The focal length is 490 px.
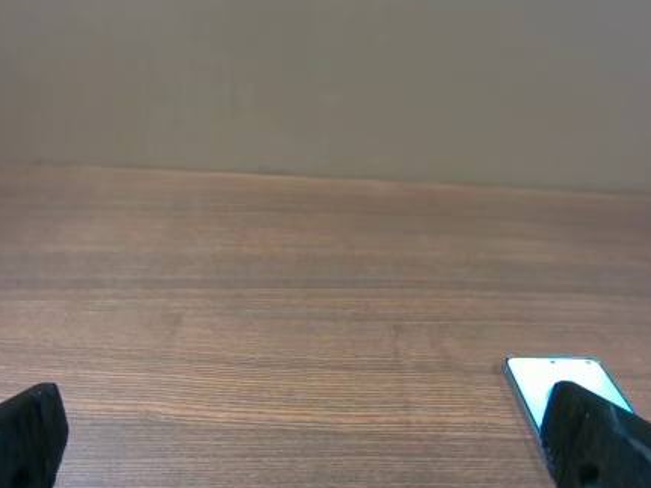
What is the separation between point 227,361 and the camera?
34.5cm

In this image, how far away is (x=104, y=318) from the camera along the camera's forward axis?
373mm

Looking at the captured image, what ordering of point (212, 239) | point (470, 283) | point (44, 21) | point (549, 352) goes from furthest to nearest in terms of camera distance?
point (44, 21) > point (212, 239) > point (470, 283) > point (549, 352)

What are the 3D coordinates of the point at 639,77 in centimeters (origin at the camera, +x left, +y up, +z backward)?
(-37.2, 19.7, -58.5)

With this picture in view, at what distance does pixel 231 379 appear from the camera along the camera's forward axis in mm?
332

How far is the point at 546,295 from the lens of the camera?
44.4cm

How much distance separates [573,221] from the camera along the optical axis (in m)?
0.58

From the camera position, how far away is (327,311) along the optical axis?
401mm

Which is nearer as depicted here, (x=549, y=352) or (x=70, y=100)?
(x=549, y=352)

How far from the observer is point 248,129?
0.60 metres

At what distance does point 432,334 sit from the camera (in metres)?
0.39

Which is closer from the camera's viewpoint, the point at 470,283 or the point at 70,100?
the point at 470,283

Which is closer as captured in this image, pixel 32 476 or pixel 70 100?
pixel 32 476

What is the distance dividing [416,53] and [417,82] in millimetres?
33

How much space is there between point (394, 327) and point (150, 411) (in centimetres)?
19.1

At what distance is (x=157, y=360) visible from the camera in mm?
341

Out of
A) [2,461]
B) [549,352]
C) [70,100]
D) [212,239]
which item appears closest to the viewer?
[2,461]

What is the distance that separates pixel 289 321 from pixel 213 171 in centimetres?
30.2

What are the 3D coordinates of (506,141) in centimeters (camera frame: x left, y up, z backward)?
(-22.8, 13.0, -62.3)

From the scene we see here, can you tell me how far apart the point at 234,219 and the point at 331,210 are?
110 millimetres

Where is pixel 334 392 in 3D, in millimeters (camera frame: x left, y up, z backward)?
(-6, -99, -330)

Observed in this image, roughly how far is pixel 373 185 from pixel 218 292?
0.29m

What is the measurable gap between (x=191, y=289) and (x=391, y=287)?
0.573ft
